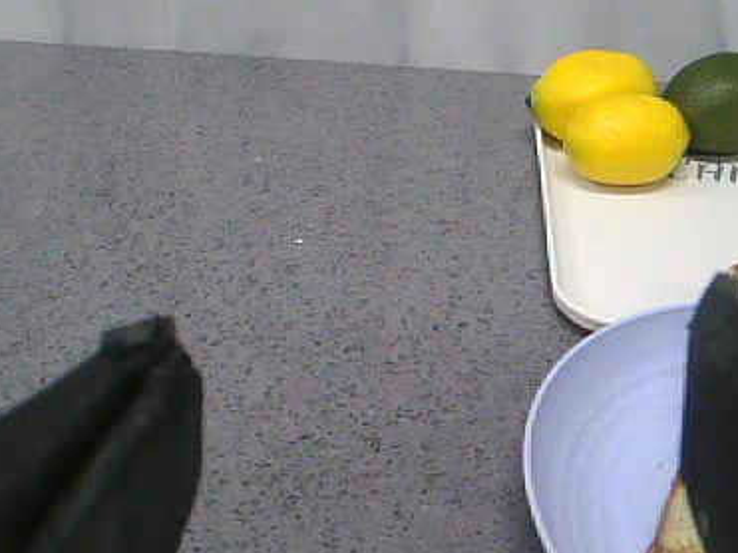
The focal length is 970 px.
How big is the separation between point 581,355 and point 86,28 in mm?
527

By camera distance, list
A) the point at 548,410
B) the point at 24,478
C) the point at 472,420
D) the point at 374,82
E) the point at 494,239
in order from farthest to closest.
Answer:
the point at 374,82 > the point at 494,239 > the point at 472,420 > the point at 548,410 > the point at 24,478

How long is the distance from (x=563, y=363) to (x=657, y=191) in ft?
0.766

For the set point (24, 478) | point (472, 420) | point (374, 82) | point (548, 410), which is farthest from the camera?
point (374, 82)

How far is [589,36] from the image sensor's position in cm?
74.2

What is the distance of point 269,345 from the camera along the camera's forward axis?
45.8cm

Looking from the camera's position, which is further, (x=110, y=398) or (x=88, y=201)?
(x=88, y=201)

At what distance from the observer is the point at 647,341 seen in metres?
0.422

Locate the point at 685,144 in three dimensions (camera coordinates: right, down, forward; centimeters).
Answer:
(19.4, -8.0, 57.9)

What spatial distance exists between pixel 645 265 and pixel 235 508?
0.843 feet

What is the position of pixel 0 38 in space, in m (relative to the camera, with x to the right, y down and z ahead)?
(-0.287, -0.187, 0.784)

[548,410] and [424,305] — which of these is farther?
[424,305]

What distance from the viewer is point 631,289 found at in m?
0.497

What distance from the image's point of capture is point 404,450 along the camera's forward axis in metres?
0.400

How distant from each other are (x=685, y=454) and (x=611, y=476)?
10.95 inches

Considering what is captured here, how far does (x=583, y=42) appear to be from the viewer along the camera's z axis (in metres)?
0.745

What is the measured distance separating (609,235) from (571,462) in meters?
0.198

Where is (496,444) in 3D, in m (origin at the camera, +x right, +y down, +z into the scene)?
(0.052, 0.068, 0.403)

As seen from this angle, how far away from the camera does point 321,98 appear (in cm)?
70.5

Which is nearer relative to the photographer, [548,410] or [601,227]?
[548,410]

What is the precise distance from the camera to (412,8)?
2.431 feet

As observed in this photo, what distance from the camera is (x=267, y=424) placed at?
413mm

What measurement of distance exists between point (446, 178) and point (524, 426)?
0.745 ft
